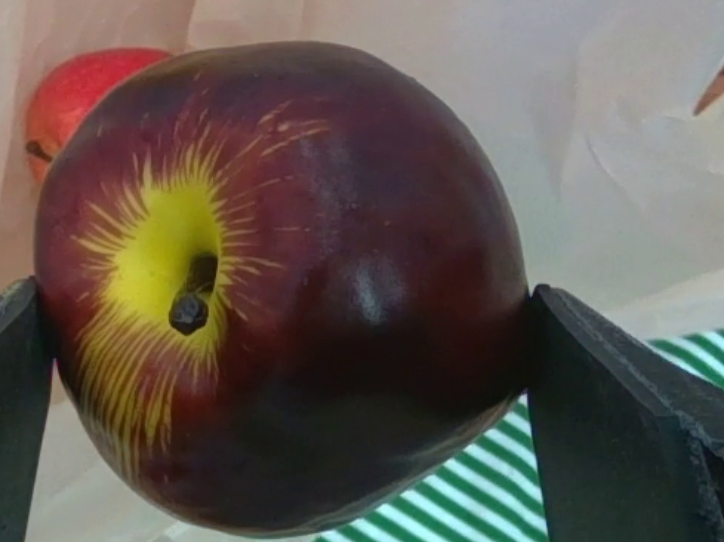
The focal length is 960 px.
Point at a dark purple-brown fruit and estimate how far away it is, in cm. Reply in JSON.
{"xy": [316, 252], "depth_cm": 12.0}
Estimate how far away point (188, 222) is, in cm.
12.8
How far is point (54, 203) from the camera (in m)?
0.141
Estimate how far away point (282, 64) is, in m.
0.136
